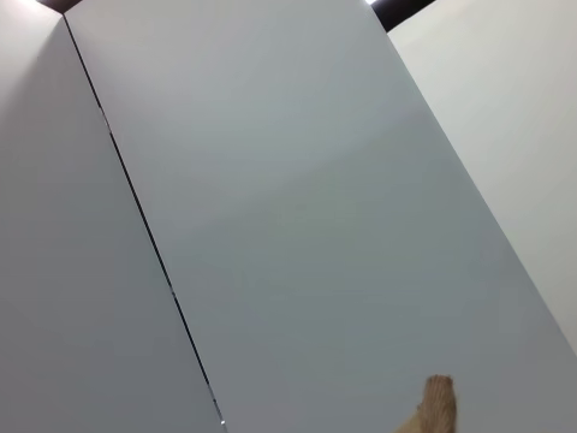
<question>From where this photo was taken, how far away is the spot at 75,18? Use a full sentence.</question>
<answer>The spot at 75,18 appears at a camera distance of 120.6 centimeters.</answer>
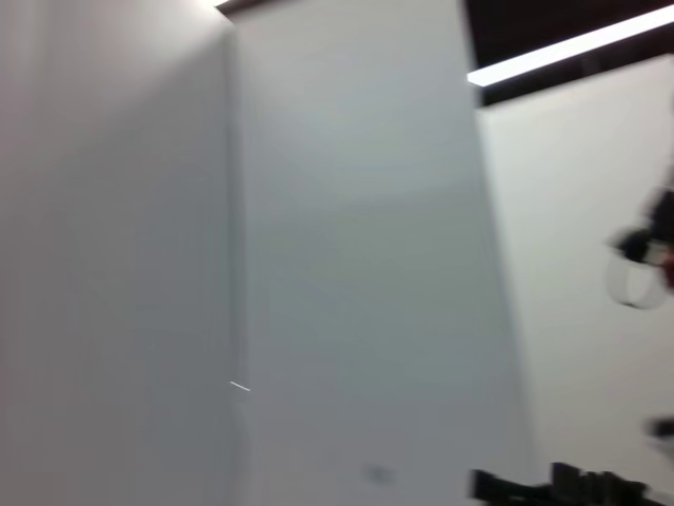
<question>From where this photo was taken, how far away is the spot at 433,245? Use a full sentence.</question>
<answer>The spot at 433,245 appears at a camera distance of 98.5 centimeters.</answer>
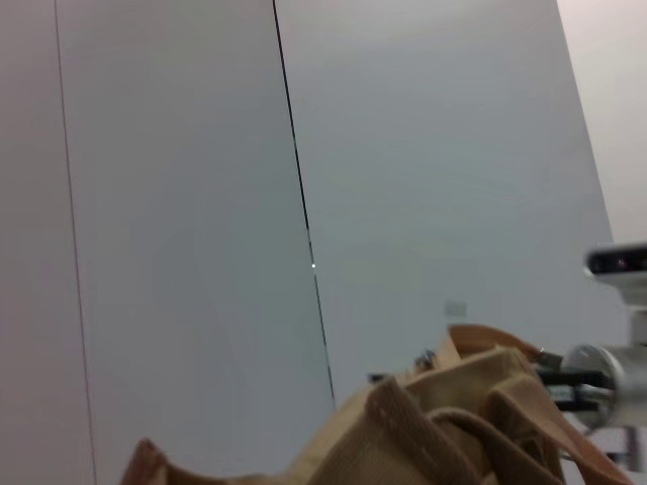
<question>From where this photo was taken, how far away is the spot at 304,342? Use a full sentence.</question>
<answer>The spot at 304,342 appears at a camera distance of 92.1 centimeters.</answer>
